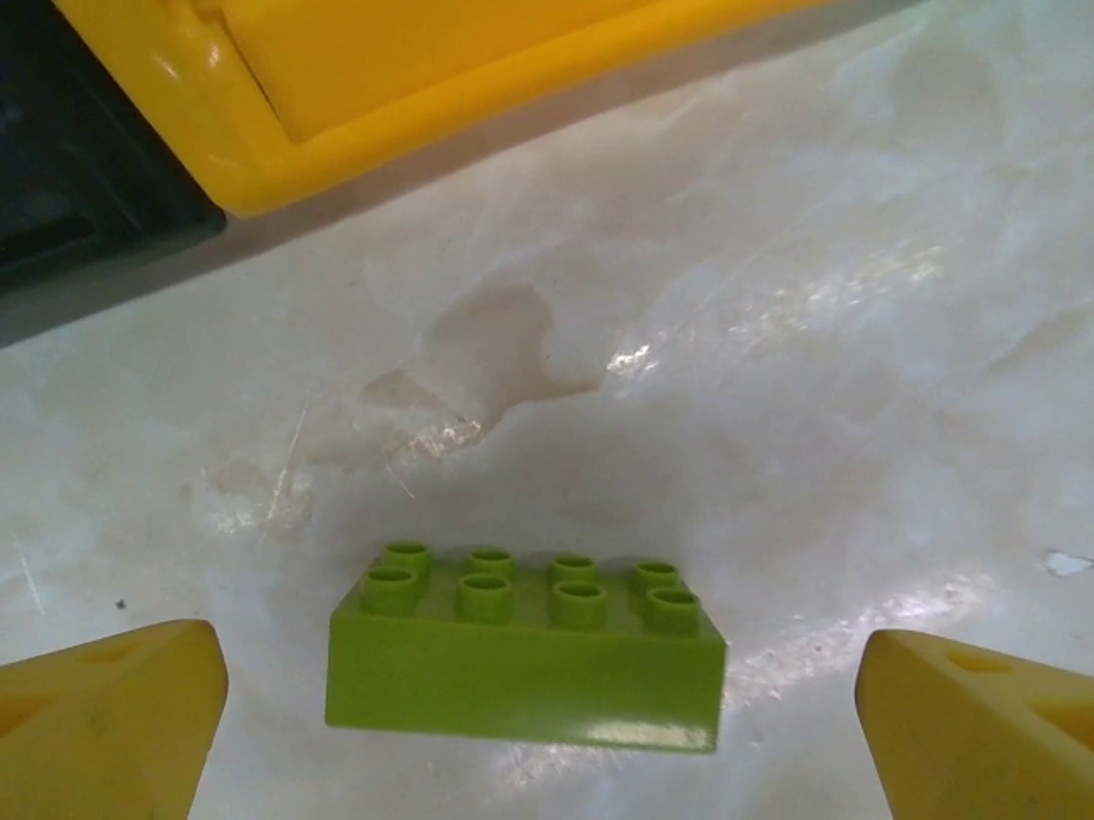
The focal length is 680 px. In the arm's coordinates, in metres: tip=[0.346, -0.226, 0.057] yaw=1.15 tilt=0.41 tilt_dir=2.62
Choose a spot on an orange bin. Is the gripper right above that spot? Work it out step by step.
Orange bin: at (428, 69)
Going straight down, the gripper lands at: (537, 629)
Gap right in the image ≈ -0.016 m
Gap up in the image ≈ 0.083 m
Image right, in the arm's axes = (cos(yaw), sin(yaw)) = (cos(1.15), sin(1.15)) = (0.408, 0.913)
Image up, in the arm's axes = (-sin(yaw), cos(yaw)) = (-0.913, 0.408)
Move = gap right × image right + gap up × image up = -0.016 × (0.408, 0.913) + 0.083 × (-0.913, 0.408) = (-0.082, 0.019) m
Goal = tip + move = (0.346, -0.226) + (-0.082, 0.019) = (0.264, -0.207) m
Length of the move = √((-0.082)² + 0.019²) = 0.084 m
Lined up (within 0.02 m)? 0.084 ≥ 0.02, so no
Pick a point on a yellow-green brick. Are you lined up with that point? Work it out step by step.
Yellow-green brick: at (522, 658)
Going straight down, the gripper lands at: (537, 629)
Gap right in the image ≈ -0.002 m
Gap up in the image ≈ -0.004 m
Image right, in the arm's axes = (cos(yaw), sin(yaw)) = (cos(1.15), sin(1.15)) = (0.408, 0.913)
Image up, in the arm's axes = (-sin(yaw), cos(yaw)) = (-0.913, 0.408)
Move = gap right × image right + gap up × image up = -0.002 × (0.408, 0.913) + (-0.004) × (-0.913, 0.408) = (0.003, -0.003) m
Goal = tip + move = (0.346, -0.226) + (0.003, -0.003) = (0.349, -0.229) m
Length of the move = √(0.003² + (-0.003)²) = 0.004 m
Lined up (within 0.02 m)? 0.004 < 0.02, so yes
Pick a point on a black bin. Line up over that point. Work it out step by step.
Black bin: at (77, 188)
Going straight down, the gripper lands at: (537, 629)
Gap right in the image ≈ -0.066 m
Gap up in the image ≈ 0.066 m
Image right, in the arm's axes = (cos(yaw), sin(yaw)) = (cos(1.15), sin(1.15)) = (0.408, 0.913)
Image up, in the arm's axes = (-sin(yaw), cos(yaw)) = (-0.913, 0.408)
Move = gap right × image right + gap up × image up = -0.066 × (0.408, 0.913) + 0.066 × (-0.913, 0.408) = (-0.087, -0.033) m
Goal = tip + move = (0.346, -0.226) + (-0.087, -0.033) = (0.259, -0.259) m
Length of the move = √((-0.087)² + (-0.033)²) = 0.093 m
Lined up before moving (within 0.02 m)? 0.093 ≥ 0.02, so no
